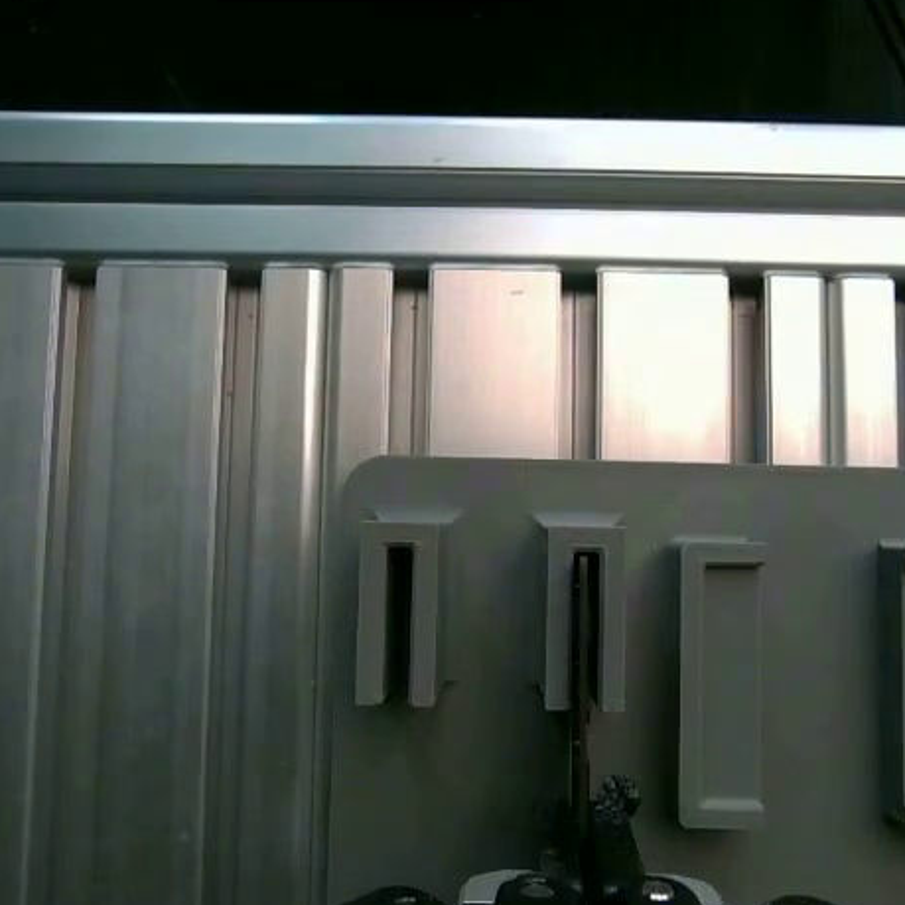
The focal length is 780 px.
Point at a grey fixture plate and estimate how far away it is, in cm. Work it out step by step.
Location: (442, 789)
Endpoints: (723, 892), (734, 468)
Span in the image = √((734 − 723)² + (892 − 468)²) = 424 px
Actual span ≈ 9.3 cm
Distance = focal length × actual span ÷ span in the image = 780 × 9.3 ÷ 424 = 17.1 cm
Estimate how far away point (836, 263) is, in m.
0.185
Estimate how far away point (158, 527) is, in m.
0.179
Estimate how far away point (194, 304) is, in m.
0.182
